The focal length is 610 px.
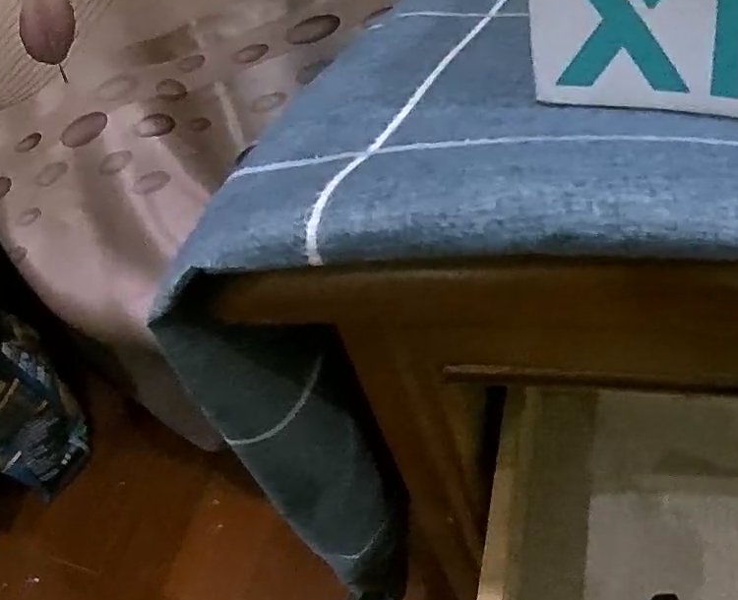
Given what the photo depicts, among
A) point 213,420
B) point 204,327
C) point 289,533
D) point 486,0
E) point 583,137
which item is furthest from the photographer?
point 289,533

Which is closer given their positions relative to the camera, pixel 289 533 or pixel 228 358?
pixel 228 358

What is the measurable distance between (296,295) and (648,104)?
9.7 cm

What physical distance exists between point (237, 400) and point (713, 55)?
16.3 cm

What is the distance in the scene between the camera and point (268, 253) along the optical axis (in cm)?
12.2

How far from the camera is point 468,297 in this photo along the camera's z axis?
5.10 inches

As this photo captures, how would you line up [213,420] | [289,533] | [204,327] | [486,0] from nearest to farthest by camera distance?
[204,327]
[213,420]
[486,0]
[289,533]

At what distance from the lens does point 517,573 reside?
0.777 feet

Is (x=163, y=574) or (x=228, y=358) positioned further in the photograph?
(x=163, y=574)

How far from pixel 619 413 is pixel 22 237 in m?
0.58

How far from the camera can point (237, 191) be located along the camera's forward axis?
144mm

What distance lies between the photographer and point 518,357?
0.19m

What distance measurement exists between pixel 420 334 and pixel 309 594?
474 mm

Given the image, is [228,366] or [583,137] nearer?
[583,137]

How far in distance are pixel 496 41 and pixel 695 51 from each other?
0.277ft

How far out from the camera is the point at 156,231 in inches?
21.98

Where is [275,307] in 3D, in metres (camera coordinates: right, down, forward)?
(-0.023, 0.001, 0.147)

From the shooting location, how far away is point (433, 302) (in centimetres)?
13.4

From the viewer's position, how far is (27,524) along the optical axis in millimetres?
756

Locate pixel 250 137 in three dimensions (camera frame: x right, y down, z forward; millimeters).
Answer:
(-106, -142, 505)

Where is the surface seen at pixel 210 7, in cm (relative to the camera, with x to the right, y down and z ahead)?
(-13.5, -23.3, 42.9)

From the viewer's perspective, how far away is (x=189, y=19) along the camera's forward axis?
0.43m

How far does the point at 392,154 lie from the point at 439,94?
0.137 ft
